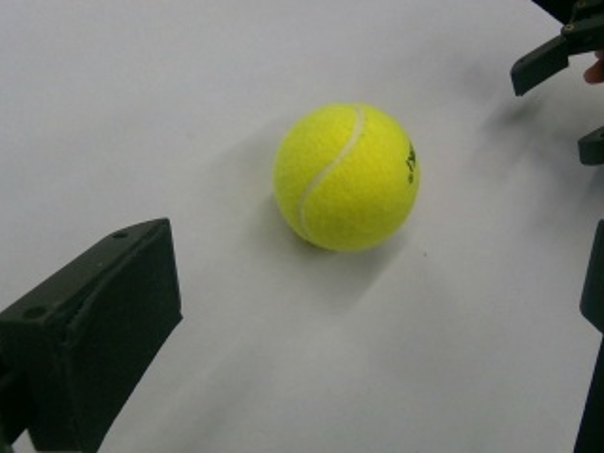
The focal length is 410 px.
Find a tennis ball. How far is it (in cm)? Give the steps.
Pixel: (346, 159)
Opposite edges: (346, 104), (346, 250)
Apparent size = 250 - 104 = 146 px
Actual size ≈ 6.1 cm
Depth = focal length * actual size / apparent size = 410 * 6.1 / 146 = 17.1 cm
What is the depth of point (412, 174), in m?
0.171
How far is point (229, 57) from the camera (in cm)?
24.9
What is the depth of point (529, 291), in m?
0.238
